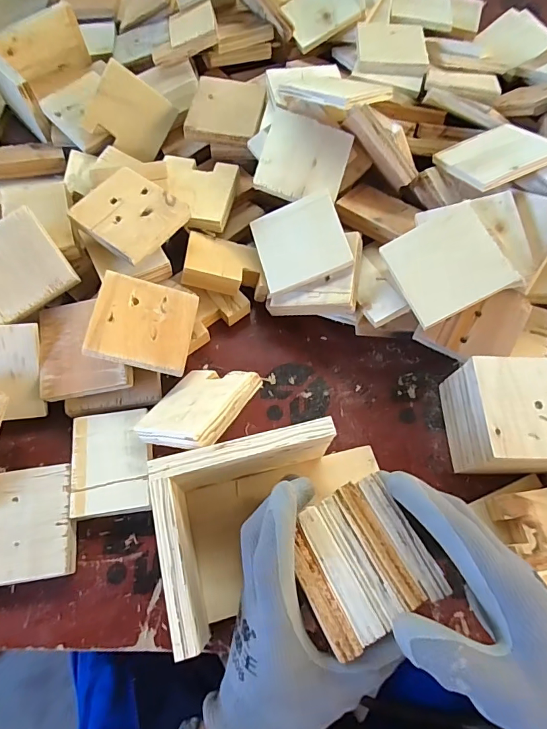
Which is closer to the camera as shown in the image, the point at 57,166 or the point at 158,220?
the point at 158,220

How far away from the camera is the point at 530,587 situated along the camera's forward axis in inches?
9.98

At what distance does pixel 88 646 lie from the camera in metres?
0.341

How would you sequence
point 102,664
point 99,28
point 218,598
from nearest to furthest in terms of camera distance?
point 218,598 < point 102,664 < point 99,28

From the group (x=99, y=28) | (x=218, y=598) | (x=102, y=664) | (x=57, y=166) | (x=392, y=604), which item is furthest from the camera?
(x=99, y=28)

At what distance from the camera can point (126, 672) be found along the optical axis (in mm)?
443

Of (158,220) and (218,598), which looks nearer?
(218,598)

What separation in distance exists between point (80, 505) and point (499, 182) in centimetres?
49.2

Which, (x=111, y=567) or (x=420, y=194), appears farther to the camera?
(x=420, y=194)

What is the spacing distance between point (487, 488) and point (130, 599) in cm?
33.2

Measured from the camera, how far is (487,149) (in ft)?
1.499

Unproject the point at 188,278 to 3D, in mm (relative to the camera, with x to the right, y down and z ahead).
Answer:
(-87, -87, 435)

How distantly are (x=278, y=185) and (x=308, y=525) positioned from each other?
342 millimetres

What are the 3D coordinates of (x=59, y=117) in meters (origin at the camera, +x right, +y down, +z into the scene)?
(-0.266, -0.306, 0.525)

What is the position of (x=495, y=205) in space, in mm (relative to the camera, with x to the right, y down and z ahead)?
(216, -155, 423)

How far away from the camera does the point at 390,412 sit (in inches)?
17.12

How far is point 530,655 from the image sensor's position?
0.234 meters

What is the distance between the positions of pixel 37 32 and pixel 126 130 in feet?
0.697

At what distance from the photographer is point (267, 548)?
0.269m

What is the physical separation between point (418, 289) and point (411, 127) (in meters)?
0.244

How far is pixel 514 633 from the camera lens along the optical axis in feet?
0.785

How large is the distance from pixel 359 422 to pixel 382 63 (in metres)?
0.456

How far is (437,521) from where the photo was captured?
0.890 ft
